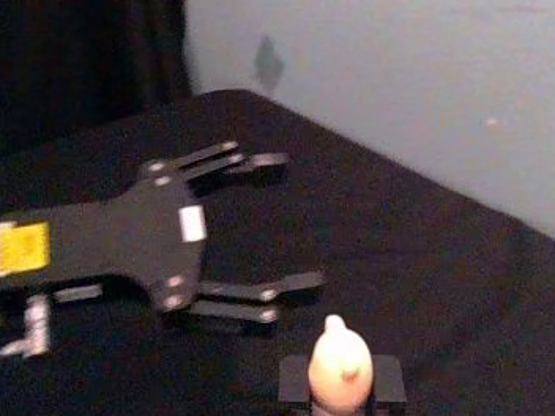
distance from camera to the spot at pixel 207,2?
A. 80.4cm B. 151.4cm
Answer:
A.
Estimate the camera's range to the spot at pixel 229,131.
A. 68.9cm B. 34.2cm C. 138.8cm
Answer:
A.
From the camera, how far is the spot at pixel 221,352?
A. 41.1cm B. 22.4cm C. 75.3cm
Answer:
A.
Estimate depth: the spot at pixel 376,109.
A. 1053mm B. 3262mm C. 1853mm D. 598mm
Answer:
D.
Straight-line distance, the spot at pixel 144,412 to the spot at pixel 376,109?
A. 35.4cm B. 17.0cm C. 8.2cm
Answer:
A.
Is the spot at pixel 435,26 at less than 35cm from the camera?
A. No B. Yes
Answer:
A.
